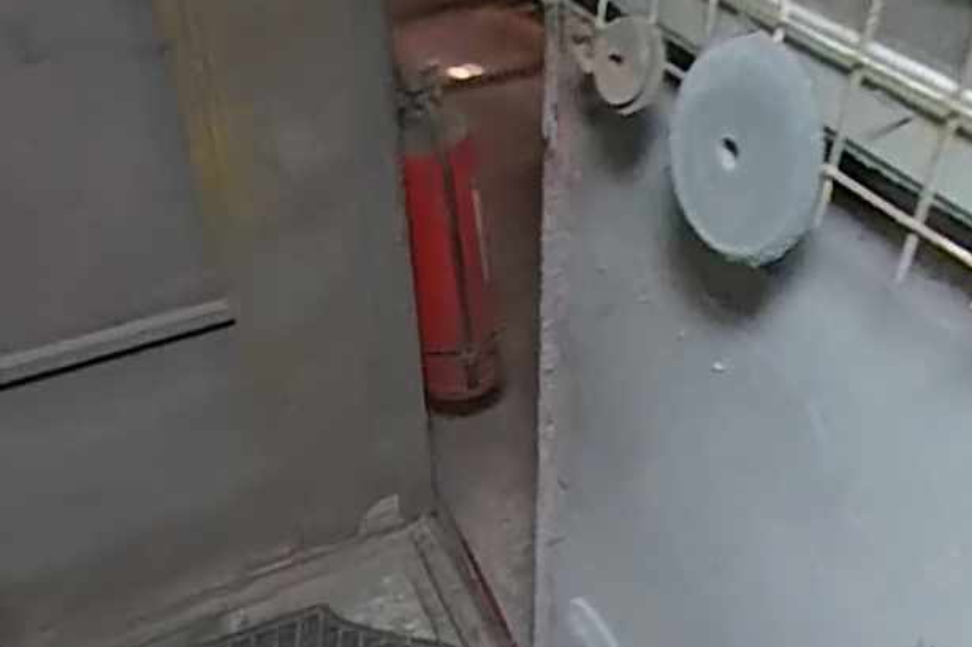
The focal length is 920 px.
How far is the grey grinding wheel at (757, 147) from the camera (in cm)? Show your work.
Edges: (752, 30), (752, 266)
Physical size: about 12.3 cm
Size in the image = 266 - 30 = 236 px
Distance from the camera = focal length * physical size / size in the image = 920 * 12.3 / 236 = 47.9 cm
